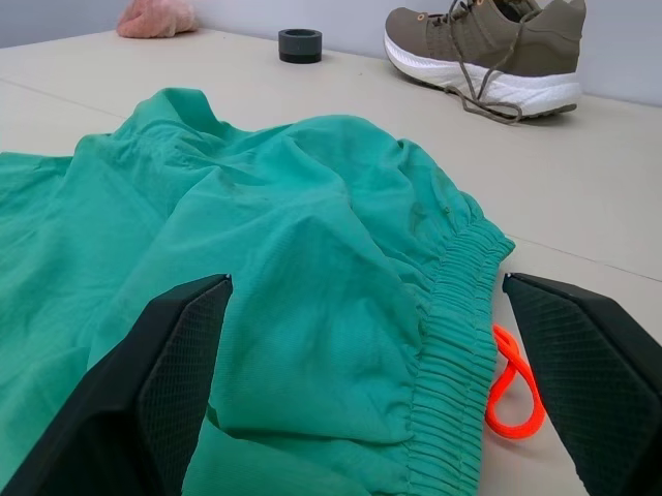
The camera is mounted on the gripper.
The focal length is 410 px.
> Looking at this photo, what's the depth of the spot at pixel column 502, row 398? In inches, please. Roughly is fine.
6 inches
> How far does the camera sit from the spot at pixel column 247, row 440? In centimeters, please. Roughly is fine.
12 centimeters
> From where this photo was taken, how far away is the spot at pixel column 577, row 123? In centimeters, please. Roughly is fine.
41 centimeters
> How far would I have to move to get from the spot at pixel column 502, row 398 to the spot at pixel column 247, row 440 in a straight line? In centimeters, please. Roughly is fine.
10 centimeters
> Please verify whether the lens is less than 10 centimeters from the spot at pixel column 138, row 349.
yes
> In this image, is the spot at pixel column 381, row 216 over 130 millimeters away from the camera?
yes
